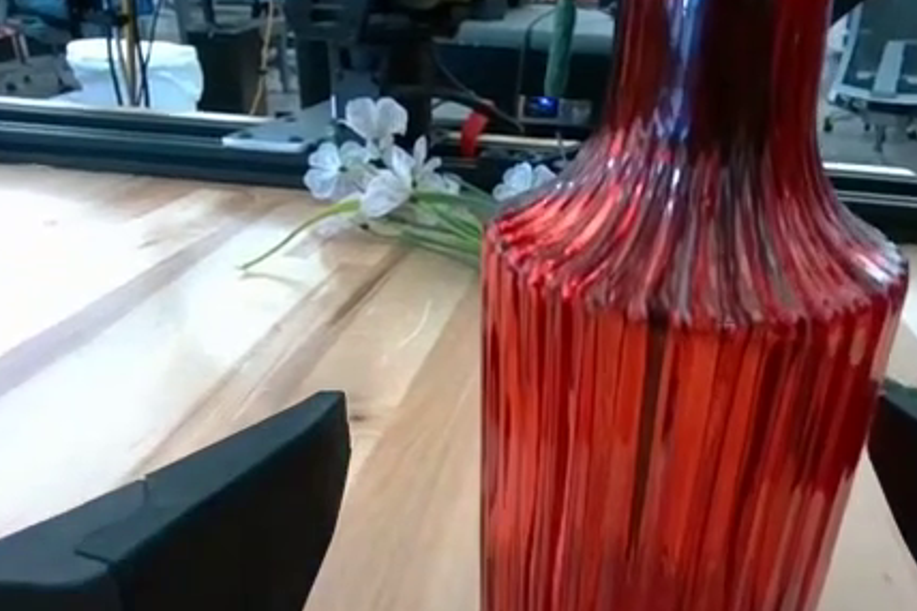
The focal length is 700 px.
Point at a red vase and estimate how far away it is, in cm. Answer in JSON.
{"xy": [697, 286], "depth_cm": 7.5}
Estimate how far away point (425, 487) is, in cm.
17.4
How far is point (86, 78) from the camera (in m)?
2.547
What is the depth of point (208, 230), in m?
0.328
